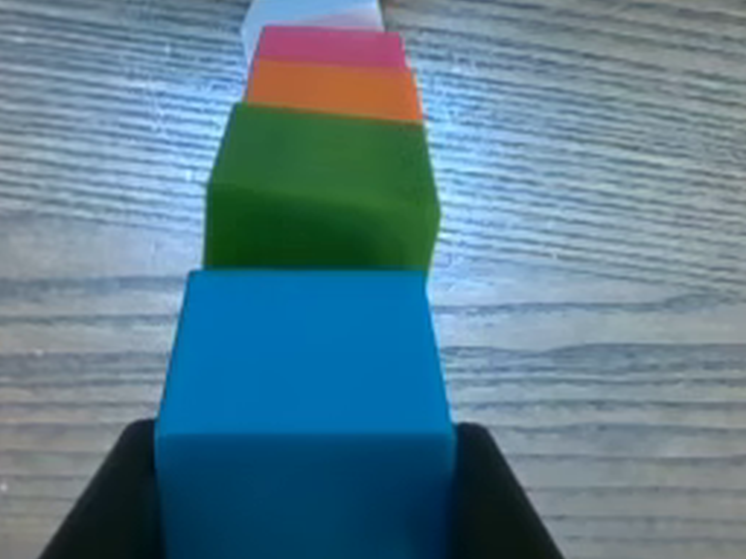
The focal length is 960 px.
### Would the green cube seen at (322, 181) be narrow enough for fingers opened to 40 millimeters?
(A) No
(B) Yes
B

### Along the camera's axes, how far is it from the green cube seen at (322, 181) to the blue cube seen at (301, 423) in each of left/right, up/down and forward/back?
(A) left by 2 millimeters, then up by 22 millimeters, then back by 27 millimeters
(B) left by 2 millimeters, then down by 22 millimeters, then back by 27 millimeters
B

